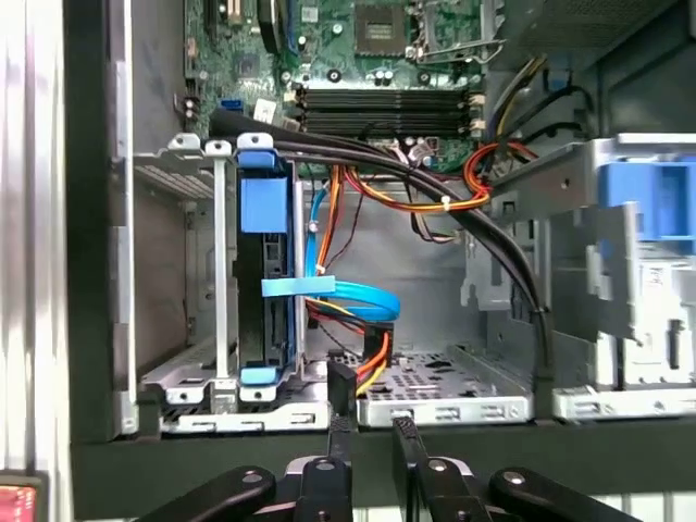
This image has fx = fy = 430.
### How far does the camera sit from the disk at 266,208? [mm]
211 millimetres

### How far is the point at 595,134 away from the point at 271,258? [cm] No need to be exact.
32 centimetres

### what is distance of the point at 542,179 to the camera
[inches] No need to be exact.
11 inches

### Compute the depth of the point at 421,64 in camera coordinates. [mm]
357 millimetres

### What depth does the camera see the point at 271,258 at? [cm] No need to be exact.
22 centimetres

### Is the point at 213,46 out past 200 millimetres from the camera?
yep

